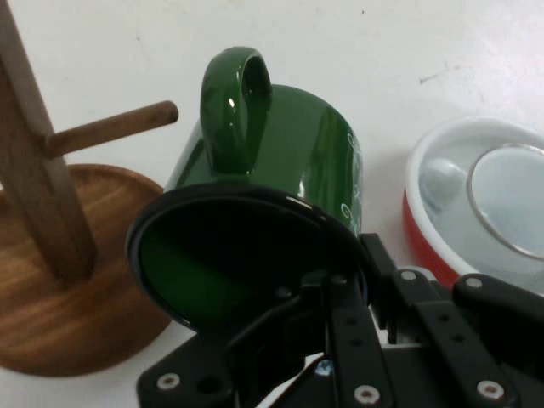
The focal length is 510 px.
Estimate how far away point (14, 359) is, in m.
0.31
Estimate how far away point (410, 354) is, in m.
0.12
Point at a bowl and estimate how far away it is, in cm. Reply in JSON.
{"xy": [422, 182], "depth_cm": 35.2}
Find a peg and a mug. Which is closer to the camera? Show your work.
Peg: at (110, 128), depth ≈ 23.2 cm
Mug: at (280, 145), depth ≈ 17.4 cm
Comparison: 17.4 < 23.2
Answer: mug
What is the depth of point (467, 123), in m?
0.37
